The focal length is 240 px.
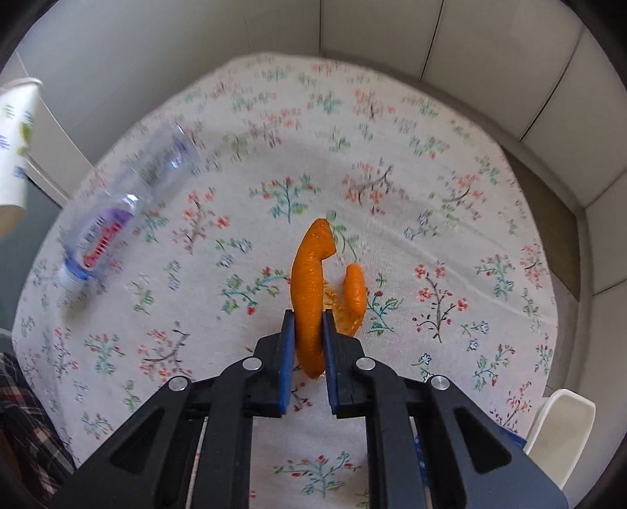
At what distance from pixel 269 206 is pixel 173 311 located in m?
0.118

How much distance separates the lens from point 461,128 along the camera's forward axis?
24.3 centimetres

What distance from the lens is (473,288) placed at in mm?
172

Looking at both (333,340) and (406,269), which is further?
(406,269)

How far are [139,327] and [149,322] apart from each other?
0.51 inches

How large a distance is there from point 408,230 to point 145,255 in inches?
9.23

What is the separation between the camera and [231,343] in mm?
161

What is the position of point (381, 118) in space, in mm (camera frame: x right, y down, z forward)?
(83, -161, 235)

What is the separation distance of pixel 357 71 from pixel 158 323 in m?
0.397

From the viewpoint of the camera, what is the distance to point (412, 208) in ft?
0.650

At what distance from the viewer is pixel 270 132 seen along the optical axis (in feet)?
0.752

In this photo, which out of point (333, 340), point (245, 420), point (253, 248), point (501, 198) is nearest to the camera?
point (245, 420)

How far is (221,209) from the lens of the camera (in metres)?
0.202

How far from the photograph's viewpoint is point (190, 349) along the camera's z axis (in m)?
0.158

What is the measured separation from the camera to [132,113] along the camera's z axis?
1.097 ft

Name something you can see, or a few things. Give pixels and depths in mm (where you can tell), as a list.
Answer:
- clear plastic bottle (117, 212)
- curled orange peel (309, 282): 120 mm
- white plastic container (560, 434)

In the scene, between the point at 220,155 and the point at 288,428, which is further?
the point at 220,155

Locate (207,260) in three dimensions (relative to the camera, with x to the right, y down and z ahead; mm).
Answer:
(-82, 1, 184)
